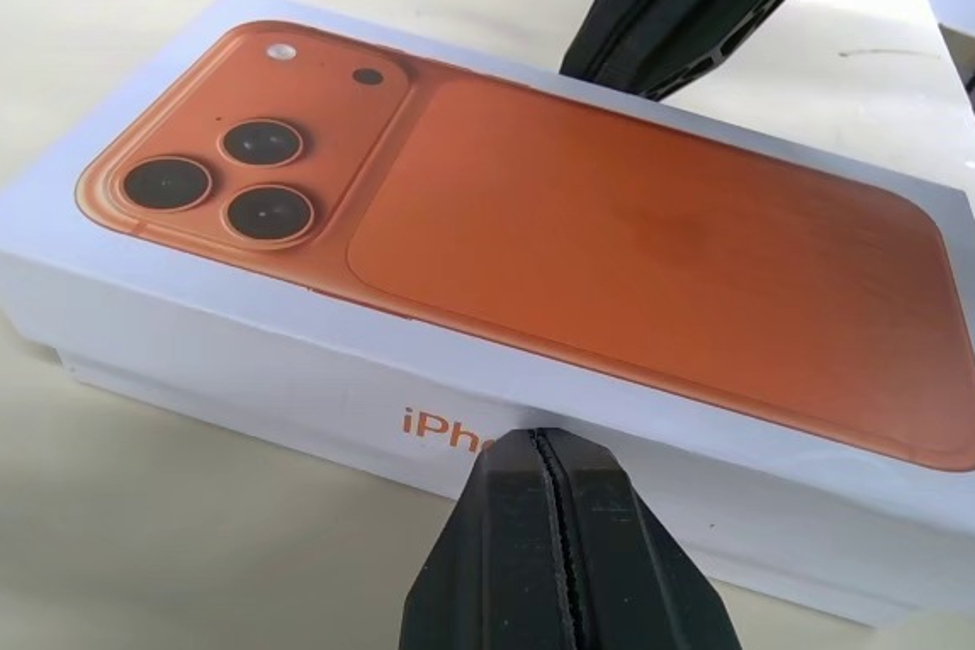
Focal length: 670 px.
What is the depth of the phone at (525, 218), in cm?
11.9
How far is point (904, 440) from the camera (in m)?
0.097
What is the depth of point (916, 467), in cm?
9.4
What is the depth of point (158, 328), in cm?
10.3
